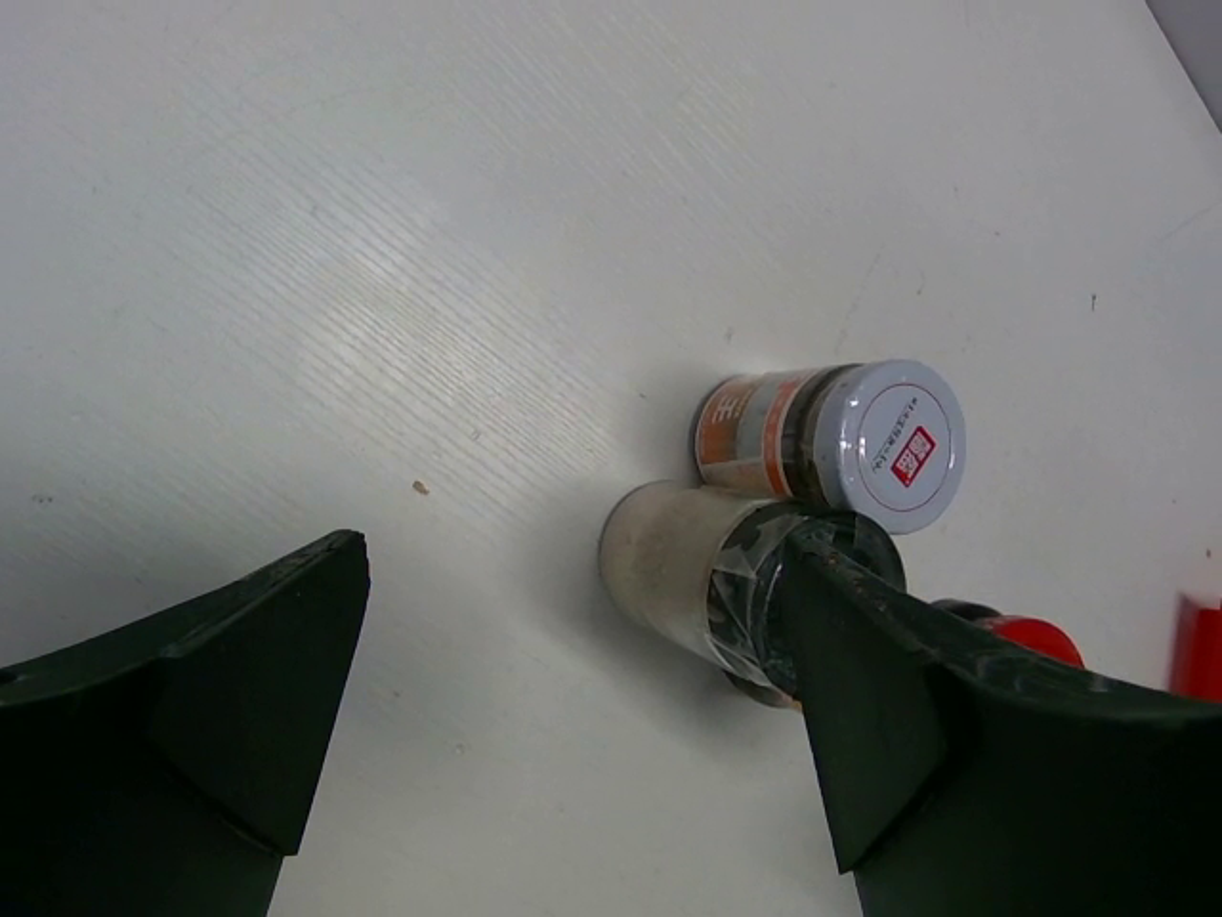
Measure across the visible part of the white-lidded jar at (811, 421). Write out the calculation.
Actual size ≈ 10.1 cm
Edges: (712, 395), (962, 462)
Size in the image = √((962 - 712)² + (462 - 395)²) = 259 px
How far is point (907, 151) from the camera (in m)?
0.376
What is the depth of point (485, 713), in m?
0.297
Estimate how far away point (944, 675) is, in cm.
8.0
